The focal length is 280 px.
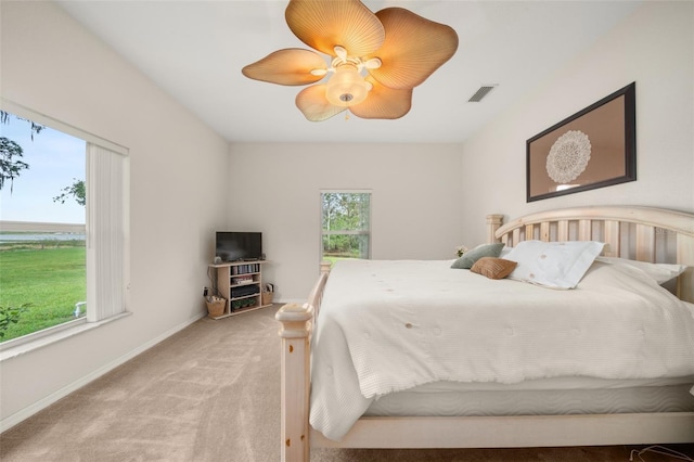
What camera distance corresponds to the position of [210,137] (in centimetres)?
386

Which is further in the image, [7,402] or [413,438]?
[7,402]

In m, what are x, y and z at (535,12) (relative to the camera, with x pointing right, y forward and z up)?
(1.22, 1.78, 1.41)

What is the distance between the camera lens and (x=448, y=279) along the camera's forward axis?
6.25ft

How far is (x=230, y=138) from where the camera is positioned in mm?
4234

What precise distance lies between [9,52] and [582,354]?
10.9ft

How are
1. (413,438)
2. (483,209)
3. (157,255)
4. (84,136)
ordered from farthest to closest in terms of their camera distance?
(483,209) → (157,255) → (84,136) → (413,438)

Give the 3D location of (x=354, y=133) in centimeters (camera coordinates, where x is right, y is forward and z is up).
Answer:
(10, 398, 140)

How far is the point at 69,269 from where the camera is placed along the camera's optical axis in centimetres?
205

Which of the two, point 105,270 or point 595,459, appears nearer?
point 595,459

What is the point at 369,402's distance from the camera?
113 cm

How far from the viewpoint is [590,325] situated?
119 cm

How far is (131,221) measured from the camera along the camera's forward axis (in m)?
2.46

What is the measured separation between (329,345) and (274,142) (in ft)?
12.8

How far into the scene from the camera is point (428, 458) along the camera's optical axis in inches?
53.4

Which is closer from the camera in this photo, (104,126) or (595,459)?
(595,459)

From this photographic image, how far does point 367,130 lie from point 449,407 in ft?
11.3

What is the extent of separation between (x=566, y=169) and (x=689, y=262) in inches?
43.2

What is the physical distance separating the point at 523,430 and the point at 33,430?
2566mm

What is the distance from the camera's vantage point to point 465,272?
2.23 metres

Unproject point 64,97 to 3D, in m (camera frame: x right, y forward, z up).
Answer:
(-1.92, 1.87, 0.91)

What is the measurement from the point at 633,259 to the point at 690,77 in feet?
3.39

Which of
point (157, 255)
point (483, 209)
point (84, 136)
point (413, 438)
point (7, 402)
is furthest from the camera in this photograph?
point (483, 209)
